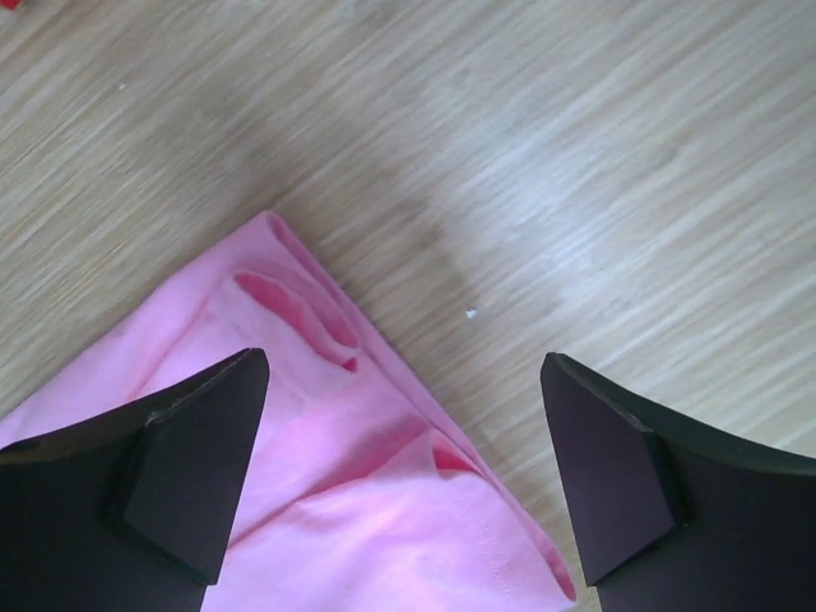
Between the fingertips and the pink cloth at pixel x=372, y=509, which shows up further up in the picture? The fingertips.
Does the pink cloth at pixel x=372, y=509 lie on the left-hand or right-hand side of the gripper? Left.
